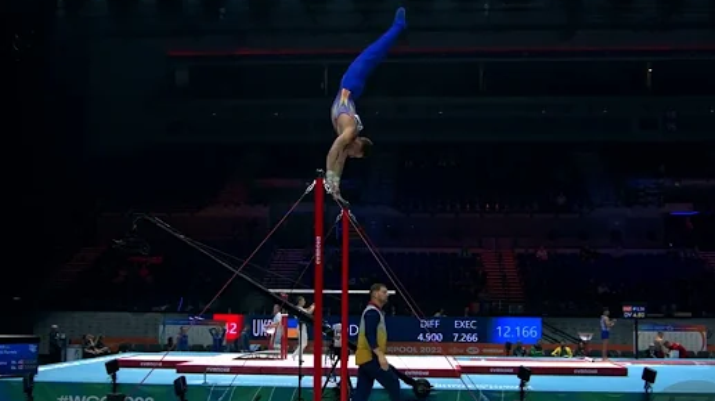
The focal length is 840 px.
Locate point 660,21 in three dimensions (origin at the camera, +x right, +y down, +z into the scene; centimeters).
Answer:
(937, -554, 2633)

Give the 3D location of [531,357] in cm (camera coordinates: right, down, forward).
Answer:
(394, 355, 1897)

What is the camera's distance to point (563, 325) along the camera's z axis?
24119mm

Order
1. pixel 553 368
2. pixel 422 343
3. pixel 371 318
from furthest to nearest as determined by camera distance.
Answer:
pixel 422 343 → pixel 553 368 → pixel 371 318

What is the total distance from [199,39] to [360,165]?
7.96m

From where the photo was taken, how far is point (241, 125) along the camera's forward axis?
30714 mm

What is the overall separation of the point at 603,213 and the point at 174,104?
632 inches

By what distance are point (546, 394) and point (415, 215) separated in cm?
1987

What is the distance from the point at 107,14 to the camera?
25.3 meters

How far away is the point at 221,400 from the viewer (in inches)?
438

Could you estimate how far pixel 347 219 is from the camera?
7619mm

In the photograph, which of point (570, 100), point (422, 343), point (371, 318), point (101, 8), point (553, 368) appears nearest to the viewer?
point (371, 318)

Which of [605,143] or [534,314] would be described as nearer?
[534,314]

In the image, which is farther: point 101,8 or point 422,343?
point 101,8

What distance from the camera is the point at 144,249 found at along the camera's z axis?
900 centimetres

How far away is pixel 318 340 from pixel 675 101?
2668 centimetres

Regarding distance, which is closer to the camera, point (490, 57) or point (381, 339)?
point (381, 339)

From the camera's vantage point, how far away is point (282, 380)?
1202cm

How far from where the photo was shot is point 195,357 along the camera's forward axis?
15.5 metres

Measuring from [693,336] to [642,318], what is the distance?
4.57 ft

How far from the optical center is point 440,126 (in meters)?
30.6

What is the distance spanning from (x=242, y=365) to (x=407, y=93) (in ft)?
66.1

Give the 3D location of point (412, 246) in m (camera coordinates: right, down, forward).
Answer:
(1.99, 1.67, 30.27)
